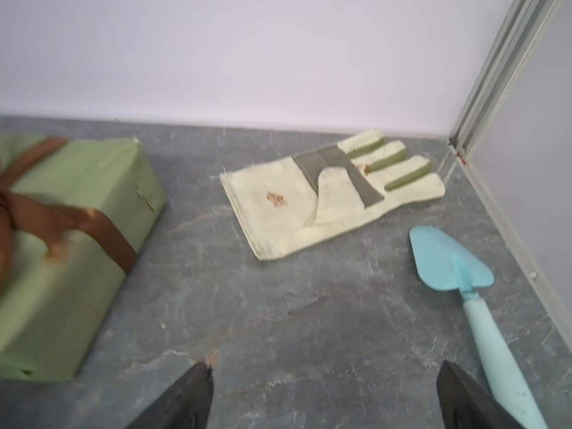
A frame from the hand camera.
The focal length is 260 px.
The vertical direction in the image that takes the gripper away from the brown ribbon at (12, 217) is down.
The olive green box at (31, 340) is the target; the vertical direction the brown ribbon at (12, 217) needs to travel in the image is down.
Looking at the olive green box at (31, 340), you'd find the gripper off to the right in this shot.
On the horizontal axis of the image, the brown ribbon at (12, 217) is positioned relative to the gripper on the left.
